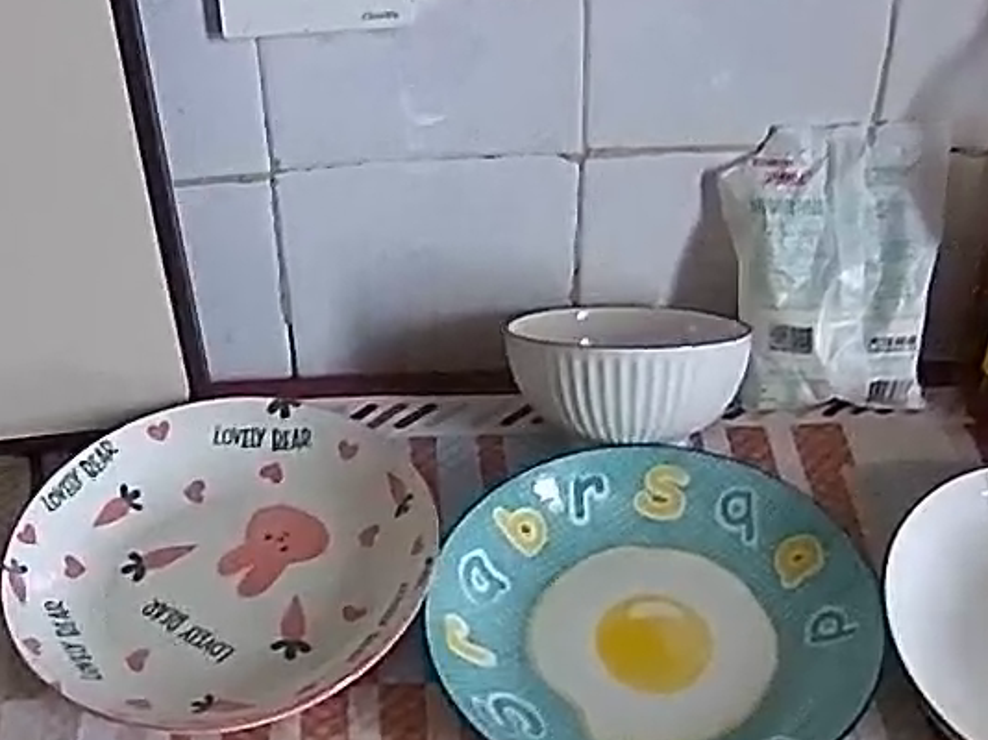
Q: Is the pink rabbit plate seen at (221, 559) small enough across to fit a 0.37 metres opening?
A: yes
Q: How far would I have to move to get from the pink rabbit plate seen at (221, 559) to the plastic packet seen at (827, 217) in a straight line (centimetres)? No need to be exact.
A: My estimate is 34 centimetres.
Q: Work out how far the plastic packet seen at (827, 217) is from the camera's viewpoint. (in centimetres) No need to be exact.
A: Somewhere near 65 centimetres.
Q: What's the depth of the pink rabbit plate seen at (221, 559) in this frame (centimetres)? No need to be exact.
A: It's roughly 65 centimetres from the lens.
